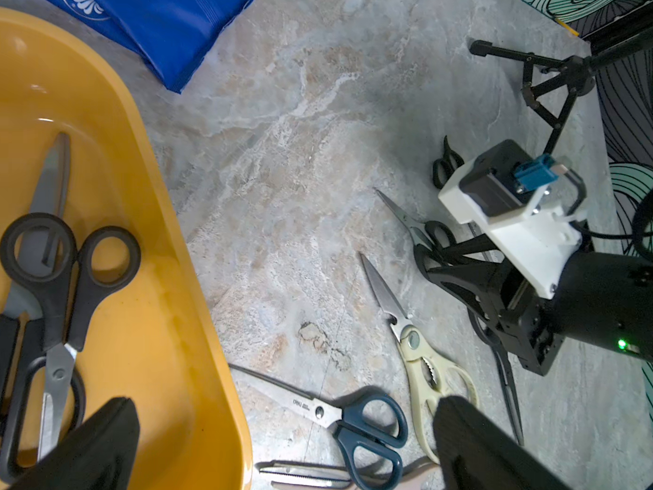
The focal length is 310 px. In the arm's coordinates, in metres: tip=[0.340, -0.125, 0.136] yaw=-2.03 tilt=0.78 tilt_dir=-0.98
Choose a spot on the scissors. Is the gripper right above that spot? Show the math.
Scissors: at (355, 434)
Where the gripper would land: (228, 370)
Error right in the image ≈ 0.122 m
Error up in the image ≈ -0.066 m
Image right, in the arm's axes = (cos(yaw), sin(yaw)) = (cos(-2.03), sin(-2.03)) = (-0.443, -0.896)
Image up, in the arm's axes = (-sin(yaw), cos(yaw)) = (0.896, -0.443)
Move = error right * image right + error up * image up = 0.122 * (-0.443, -0.896) + (-0.066) * (0.896, -0.443) = (-0.113, -0.080) m
Target = tip + move = (0.340, -0.125) + (-0.113, -0.080) = (0.227, -0.205) m
Length of the move = sqrt((-0.113)^2 + (-0.080)^2) = 0.138 m
Lined up (within 0.02 m)? 0.138 >= 0.02, so no
